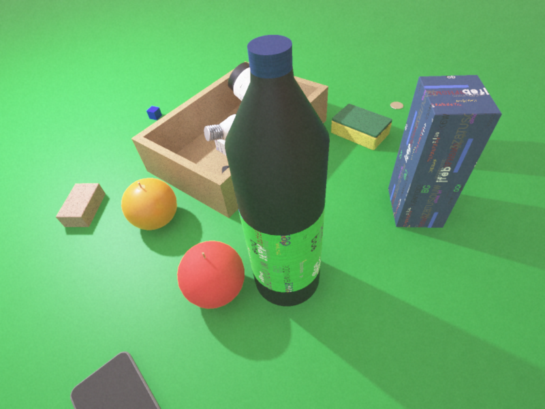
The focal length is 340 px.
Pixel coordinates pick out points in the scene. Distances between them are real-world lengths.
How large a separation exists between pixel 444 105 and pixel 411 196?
5.06 inches

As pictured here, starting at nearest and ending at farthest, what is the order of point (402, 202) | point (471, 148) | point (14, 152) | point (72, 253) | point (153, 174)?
1. point (471, 148)
2. point (402, 202)
3. point (72, 253)
4. point (153, 174)
5. point (14, 152)

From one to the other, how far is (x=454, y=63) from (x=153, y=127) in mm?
692

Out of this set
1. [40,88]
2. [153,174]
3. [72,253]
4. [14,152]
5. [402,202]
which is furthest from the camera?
[40,88]

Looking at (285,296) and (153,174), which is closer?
(285,296)

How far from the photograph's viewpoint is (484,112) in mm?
347

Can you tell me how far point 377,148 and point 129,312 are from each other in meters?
0.483

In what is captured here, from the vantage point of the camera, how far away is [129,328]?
425mm

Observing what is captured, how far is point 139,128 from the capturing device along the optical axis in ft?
2.319

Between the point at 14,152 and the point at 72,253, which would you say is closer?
the point at 72,253

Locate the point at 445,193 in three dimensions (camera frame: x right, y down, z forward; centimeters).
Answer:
(22.5, -1.4, 43.8)

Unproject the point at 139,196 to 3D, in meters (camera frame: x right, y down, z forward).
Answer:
(-0.187, -0.011, 0.476)

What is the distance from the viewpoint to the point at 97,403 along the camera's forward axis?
36.4cm

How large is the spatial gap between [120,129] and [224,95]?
234mm

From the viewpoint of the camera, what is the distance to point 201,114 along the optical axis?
0.651 metres

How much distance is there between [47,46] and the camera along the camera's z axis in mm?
1019

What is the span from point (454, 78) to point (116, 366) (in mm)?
514

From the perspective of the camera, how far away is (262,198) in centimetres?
27.7

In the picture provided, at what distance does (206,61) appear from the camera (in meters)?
0.881

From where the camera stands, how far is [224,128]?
1.836 feet

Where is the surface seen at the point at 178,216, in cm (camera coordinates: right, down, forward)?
(-15.1, 1.9, 54.1)

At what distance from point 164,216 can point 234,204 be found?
0.344 ft
